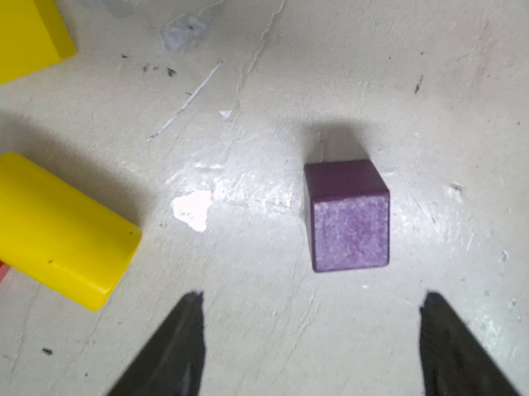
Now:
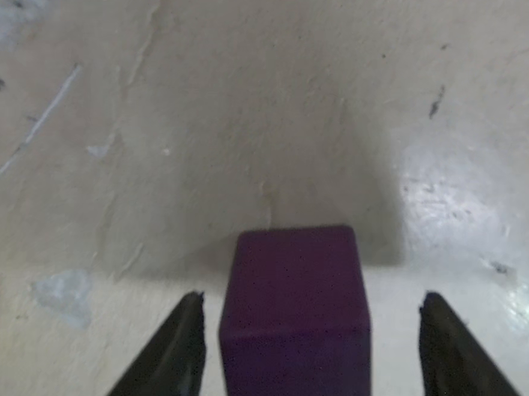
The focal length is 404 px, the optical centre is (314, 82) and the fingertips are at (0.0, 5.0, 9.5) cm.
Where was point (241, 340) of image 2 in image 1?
[321, 204]
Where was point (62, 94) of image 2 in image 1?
[208, 79]
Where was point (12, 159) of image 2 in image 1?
[173, 119]
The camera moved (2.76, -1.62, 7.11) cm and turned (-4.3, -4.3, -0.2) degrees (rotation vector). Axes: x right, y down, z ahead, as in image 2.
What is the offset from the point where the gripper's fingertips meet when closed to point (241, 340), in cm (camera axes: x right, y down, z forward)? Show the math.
Same point in image 1: (321, 204)
Lens distortion: small
Without the rotation = (321, 204) rotated by (4.3, 4.3, 0.2) degrees = (351, 172)
Parallax in y = 172 − 340 = -168 px
Pixels from centre = 172 − 82 = 90 px
Depth = (focal length × move down − pixels from centre × move ahead) / parallax = (404 × (-1.62) − 90 × 7.11) / (-168) = (-654.48 − 639.9) / (-168) = -1294.38 / (-168) = 7.7 cm
Right of the camera ≈ -1.4 cm
Down from the camera ≈ 4.6 cm
From the fingertips = (right, down, depth) − fingertips = (-1.4, 4.6, 7.7) − (0.0, 5.0, 9.5) = (-1.4, -0.4, -1.8) cm
Would the fingertips close on that exact spot? maybe
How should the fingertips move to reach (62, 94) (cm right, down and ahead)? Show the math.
Same point in image 1: (208, 79)
Lens distortion: small
Without the rotation = (208, 79) rotated by (4.3, 4.3, 0.2) degrees = (240, 49)
Parallax in x = 240 − 62 = 178 px
Pixels from centre = 240 − 314 = -74 px
Depth = (focal length × move right − pixels from centre × move ahead) / parallax = (404 × 2.76 − (-74) × 7.11) / 178 = (1115.04 − (-526.14)) / 178 = 1641.18 / 178 = 9.2 cm
Right of the camera = (x − centre x) × depth / focal length = (62 − 314) × 9.2 / 404 = -5.7 cm
Down from the camera = (y − centre y) × depth / focal length = (94 − 82) × 9.2 / 404 = 0.3 cm
From the fingertips = (right, down, depth) − fingertips = (-5.7, 0.3, 9.2) − (0.0, 5.0, 9.5) = (-5.7, -4.7, -0.3) cm
Would the fingertips close on that exact spot? no
